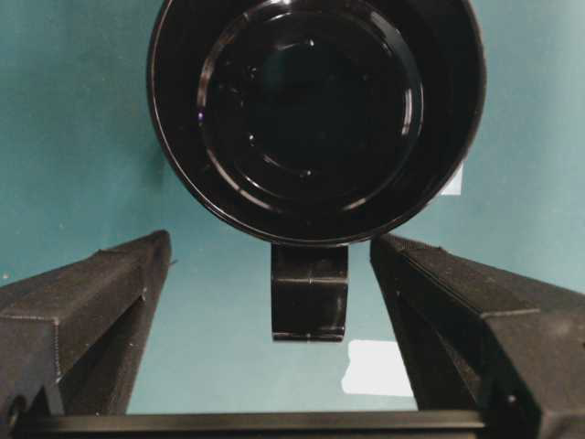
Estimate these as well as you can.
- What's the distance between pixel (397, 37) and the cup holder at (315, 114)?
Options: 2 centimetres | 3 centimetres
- 3 centimetres
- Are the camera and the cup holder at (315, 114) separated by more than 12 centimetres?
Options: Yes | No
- Yes
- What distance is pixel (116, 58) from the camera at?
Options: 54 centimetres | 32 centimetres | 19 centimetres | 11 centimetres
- 19 centimetres
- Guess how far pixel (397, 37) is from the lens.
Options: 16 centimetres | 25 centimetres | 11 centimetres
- 16 centimetres
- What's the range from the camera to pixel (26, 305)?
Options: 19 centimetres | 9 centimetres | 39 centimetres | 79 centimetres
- 9 centimetres
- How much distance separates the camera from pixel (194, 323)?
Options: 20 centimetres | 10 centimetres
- 20 centimetres
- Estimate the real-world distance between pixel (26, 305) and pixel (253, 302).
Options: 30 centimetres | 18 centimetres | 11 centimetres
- 11 centimetres
